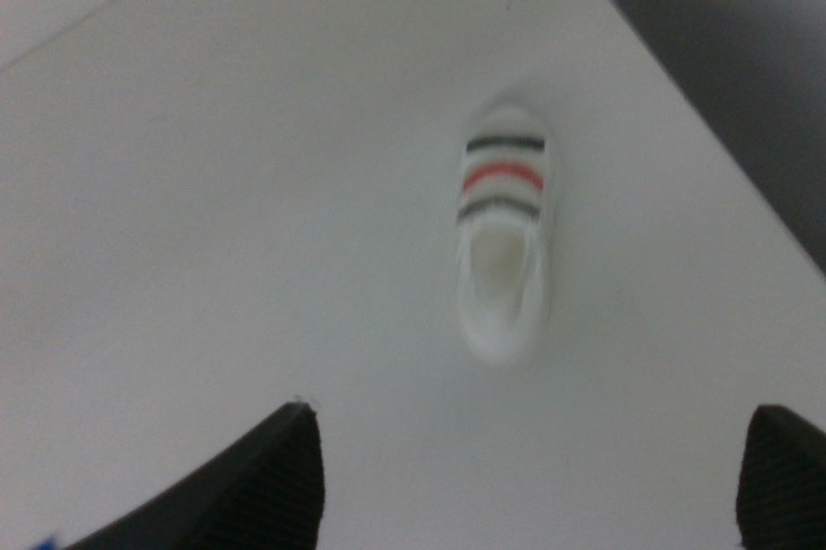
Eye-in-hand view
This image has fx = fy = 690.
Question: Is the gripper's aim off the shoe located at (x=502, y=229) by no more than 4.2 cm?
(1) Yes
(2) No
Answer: (1)

